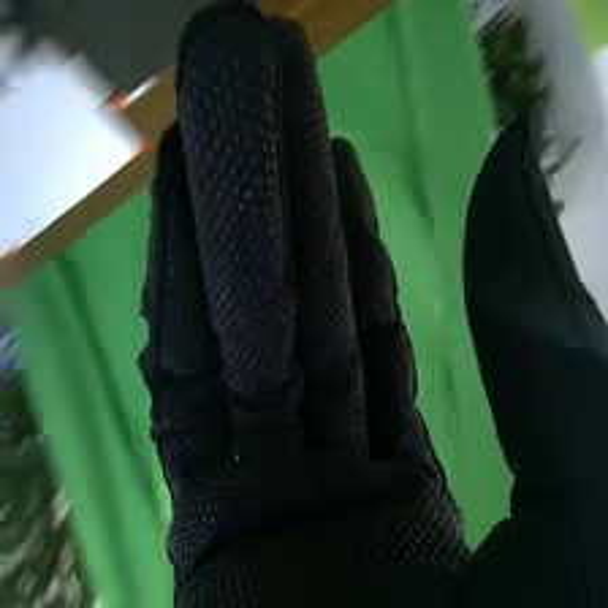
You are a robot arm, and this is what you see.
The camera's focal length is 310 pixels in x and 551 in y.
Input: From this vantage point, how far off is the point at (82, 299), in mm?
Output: Roughly 1207 millimetres.
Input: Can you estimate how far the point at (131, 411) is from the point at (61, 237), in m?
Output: Roughly 0.979 metres in a straight line.
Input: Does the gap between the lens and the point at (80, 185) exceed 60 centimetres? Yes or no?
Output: no
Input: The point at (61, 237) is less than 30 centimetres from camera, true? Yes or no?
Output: no
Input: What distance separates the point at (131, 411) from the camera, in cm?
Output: Depth: 121.1 centimetres.
